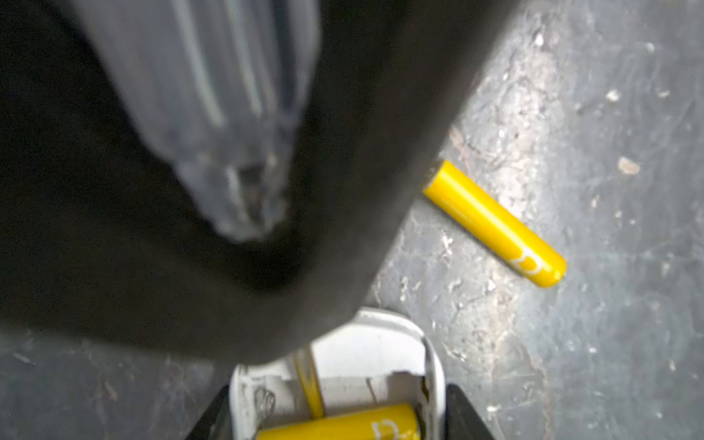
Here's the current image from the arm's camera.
Q1. how far between the spot at pixel (464, 255) and the point at pixel (374, 337)
(Unit: millimeters)
A1. 36

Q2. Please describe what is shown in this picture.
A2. The picture shows a close view of a dark gripper part above a speckled grey surface, with one yellow cylinder lying on the surface and another resting in a white holder at the bottom edge.

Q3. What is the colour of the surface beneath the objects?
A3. Grey with pale specks

Q4. Camera-to-spot at pixel (497, 169) range, in millimeters?
A4. 93

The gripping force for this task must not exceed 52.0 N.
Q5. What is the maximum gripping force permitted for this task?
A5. The maximum permitted gripping force is 52.0 N.

Q6. Looking at this photo, what's the depth of the point at pixel (374, 337), in millimeters?
A6. 82

